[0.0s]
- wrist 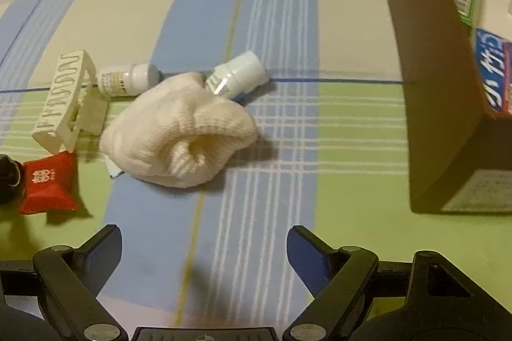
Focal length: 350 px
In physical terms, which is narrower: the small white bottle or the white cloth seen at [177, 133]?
the small white bottle

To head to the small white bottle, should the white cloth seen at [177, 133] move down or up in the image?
up

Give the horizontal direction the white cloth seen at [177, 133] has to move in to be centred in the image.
right

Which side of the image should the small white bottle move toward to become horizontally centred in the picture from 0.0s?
right

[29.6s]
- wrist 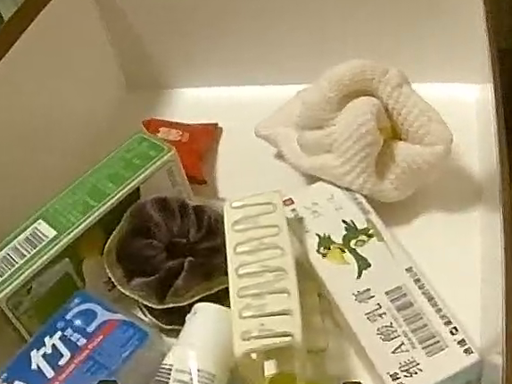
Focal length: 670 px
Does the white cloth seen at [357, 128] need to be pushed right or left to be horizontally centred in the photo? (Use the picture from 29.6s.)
left

